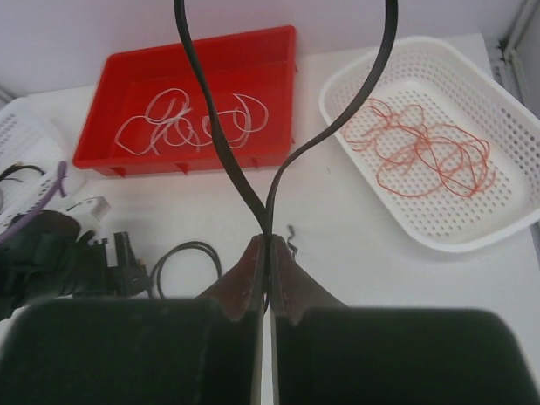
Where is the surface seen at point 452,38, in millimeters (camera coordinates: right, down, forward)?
(380, -341, 696)

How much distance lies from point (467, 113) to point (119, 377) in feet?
2.26

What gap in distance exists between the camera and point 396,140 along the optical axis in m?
0.61

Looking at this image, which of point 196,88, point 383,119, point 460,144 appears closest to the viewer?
point 460,144

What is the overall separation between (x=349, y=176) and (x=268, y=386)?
366 mm

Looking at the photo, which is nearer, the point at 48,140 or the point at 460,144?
the point at 460,144

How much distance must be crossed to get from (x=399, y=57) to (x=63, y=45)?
0.73 m

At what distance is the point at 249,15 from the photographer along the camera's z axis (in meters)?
0.68

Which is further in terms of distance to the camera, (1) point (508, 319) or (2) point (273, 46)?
(2) point (273, 46)

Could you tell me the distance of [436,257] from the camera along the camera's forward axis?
1.677 ft

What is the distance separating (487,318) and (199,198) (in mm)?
642

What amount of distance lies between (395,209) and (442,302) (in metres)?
0.15

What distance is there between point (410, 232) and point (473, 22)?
1.657 ft

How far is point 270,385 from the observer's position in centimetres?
49.5

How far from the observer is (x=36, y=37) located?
0.75 metres

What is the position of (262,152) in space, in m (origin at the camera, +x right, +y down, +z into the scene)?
(-0.012, -0.087, 0.574)

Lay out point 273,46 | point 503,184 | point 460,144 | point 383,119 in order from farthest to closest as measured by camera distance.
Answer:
point 273,46 > point 383,119 > point 460,144 > point 503,184

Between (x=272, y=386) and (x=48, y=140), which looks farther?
(x=48, y=140)

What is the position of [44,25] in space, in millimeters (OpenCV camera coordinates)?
(-485, -379, 718)

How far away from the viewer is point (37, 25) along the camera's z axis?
71.9 cm

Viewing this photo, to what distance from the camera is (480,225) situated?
1.686 ft

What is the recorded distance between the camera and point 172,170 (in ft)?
2.22

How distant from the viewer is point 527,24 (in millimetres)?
629
